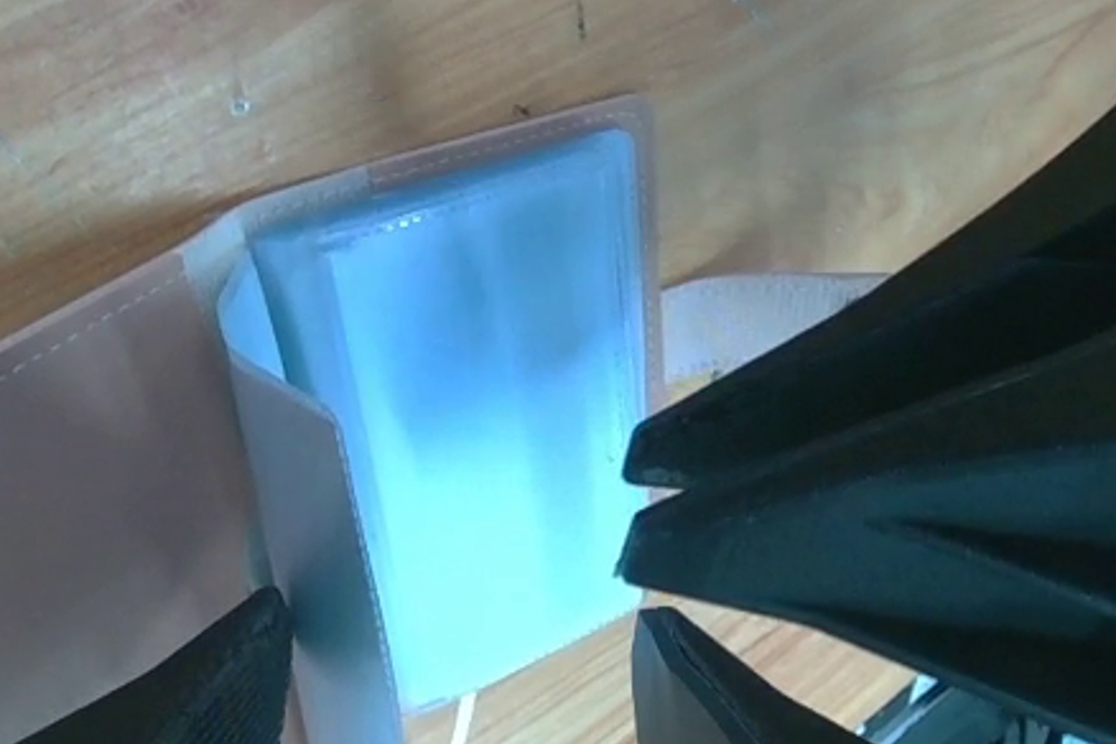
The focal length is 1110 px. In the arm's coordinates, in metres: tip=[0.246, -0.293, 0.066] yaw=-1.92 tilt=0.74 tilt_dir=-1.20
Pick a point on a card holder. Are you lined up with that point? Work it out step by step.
Card holder: at (324, 416)
Where the gripper would land, going straight down: (282, 474)
Error right in the image ≈ -0.012 m, ignoring height (the point only appears right of the landing spot because of the viewpoint)
Error up in the image ≈ 0.027 m
Image right, in the arm's axes = (cos(yaw), sin(yaw)) = (cos(-1.92), sin(-1.92)) = (-0.342, -0.940)
Image up, in the arm's axes = (-sin(yaw), cos(yaw)) = (0.940, -0.342)
Move = error right × image right + error up × image up = -0.012 × (-0.342, -0.940) + 0.027 × (0.940, -0.342) = (0.029, 0.002) m
New position = tip + move = (0.246, -0.293) + (0.029, 0.002) = (0.275, -0.291) m
Distance to move = √(0.029² + 0.002²) = 0.029 m
Lined up (within 0.02 m)? 0.029 ≥ 0.02, so no
